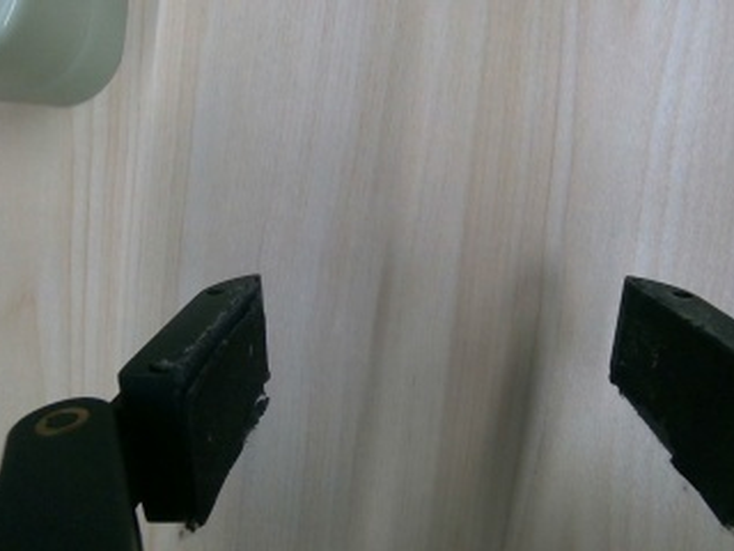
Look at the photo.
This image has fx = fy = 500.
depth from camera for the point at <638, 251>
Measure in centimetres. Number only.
12.8
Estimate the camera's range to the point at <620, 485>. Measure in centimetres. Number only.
13.1
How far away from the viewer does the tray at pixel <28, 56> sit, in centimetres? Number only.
13.2
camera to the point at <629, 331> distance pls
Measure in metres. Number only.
0.089
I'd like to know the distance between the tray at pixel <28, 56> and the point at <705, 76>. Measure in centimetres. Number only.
17.5
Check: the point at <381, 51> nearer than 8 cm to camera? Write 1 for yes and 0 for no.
0
